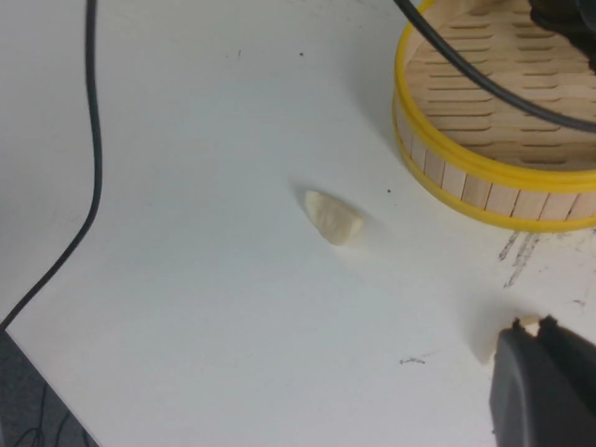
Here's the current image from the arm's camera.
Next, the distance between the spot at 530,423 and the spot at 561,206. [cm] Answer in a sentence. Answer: It comes to 34.0 cm.
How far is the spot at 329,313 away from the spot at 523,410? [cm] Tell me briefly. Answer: 33.0 cm or so.
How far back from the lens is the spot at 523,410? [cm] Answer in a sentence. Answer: The camera is 8.3 cm from the spot at 523,410.
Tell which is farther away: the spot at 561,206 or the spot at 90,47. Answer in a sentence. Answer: The spot at 90,47 is deeper.
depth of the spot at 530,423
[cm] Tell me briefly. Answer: 8.0 cm or so.
